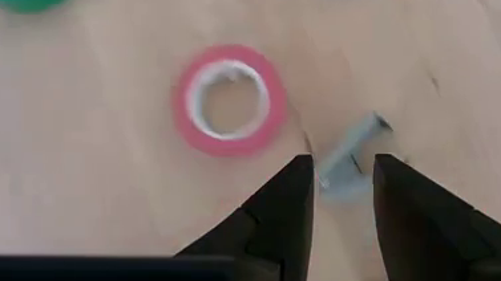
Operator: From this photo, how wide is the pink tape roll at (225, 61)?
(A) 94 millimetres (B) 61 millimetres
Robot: B
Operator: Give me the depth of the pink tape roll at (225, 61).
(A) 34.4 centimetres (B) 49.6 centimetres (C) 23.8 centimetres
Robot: C
